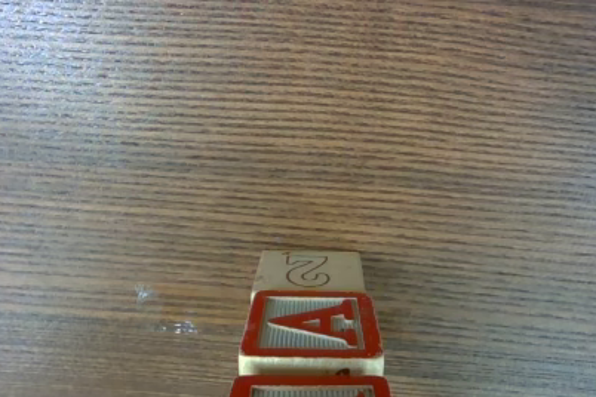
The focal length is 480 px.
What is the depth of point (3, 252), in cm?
15.3
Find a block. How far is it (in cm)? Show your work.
Position in the image: (310, 334)
Endpoints: (245, 332), (379, 333)
Size in the image = sqrt((379 - 245)^2 + (333 - 332)^2) = 134 px
Physical size ≈ 2.9 cm
Distance from the camera = focal length * physical size / size in the image = 480 * 2.9 / 134 = 10.4 cm
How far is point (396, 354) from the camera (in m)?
0.167
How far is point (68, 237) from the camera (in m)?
0.151
